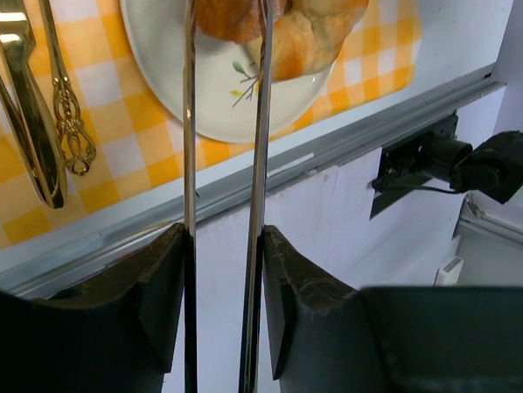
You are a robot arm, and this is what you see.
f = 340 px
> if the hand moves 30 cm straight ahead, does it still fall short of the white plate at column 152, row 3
No.
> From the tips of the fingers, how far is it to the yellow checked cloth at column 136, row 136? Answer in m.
0.136 m in a straight line.
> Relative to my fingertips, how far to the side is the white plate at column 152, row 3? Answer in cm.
5.0 cm left, approximately.
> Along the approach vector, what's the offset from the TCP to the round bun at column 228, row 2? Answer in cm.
Still 13.9 cm.
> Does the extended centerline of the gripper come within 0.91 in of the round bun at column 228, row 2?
No.
